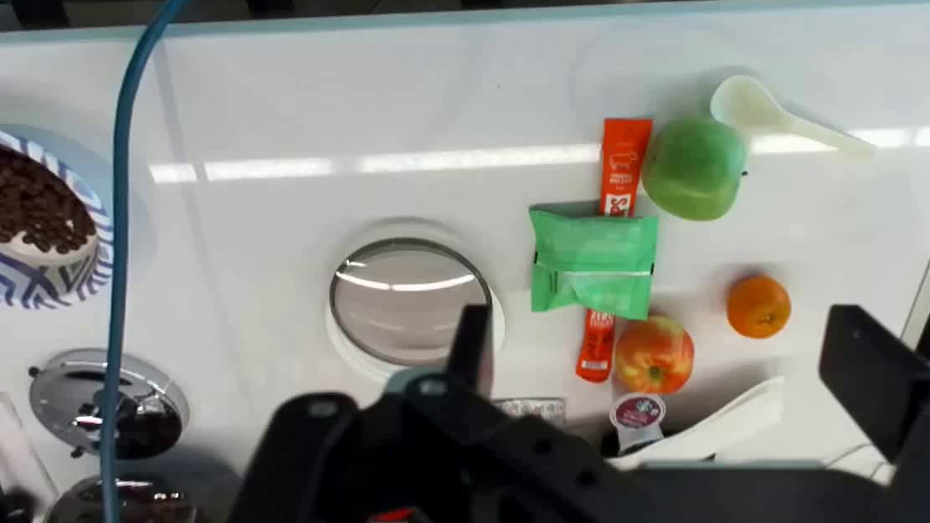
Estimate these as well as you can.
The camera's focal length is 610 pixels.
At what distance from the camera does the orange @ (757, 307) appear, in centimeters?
52.2
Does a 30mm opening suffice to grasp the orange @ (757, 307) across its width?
No.
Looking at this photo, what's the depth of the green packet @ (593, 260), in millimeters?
502
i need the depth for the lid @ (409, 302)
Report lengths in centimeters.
52.7
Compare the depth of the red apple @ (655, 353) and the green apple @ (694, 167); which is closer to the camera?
green apple
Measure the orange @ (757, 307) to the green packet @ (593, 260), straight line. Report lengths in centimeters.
14.8
